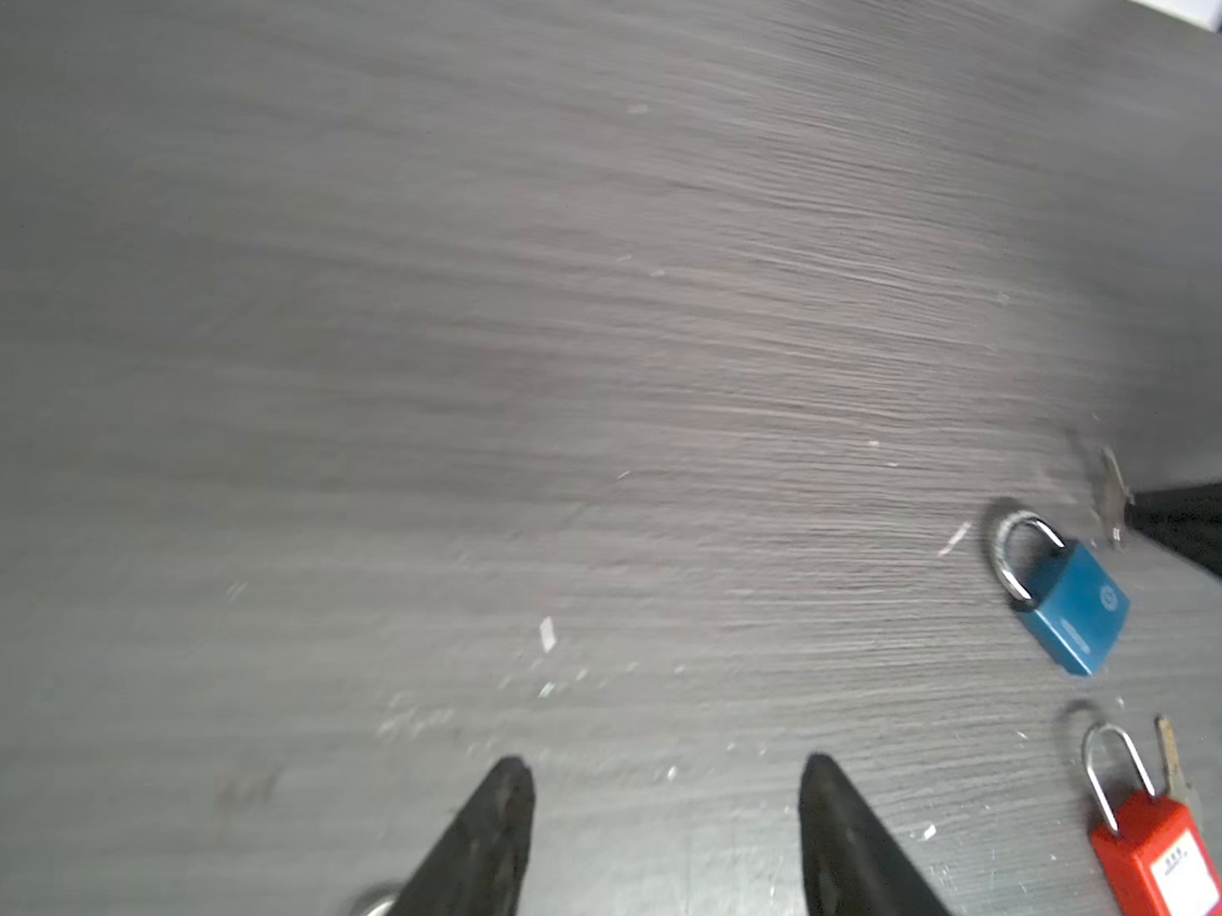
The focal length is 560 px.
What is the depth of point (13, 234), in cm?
18.2
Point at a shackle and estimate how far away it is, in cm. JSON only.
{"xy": [1101, 729], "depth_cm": 26.1}
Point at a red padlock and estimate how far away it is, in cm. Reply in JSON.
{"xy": [1150, 850], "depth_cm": 23.5}
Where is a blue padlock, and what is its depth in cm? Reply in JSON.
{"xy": [1073, 604], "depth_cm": 25.1}
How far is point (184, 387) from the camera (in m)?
0.188
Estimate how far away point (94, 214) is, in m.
0.189
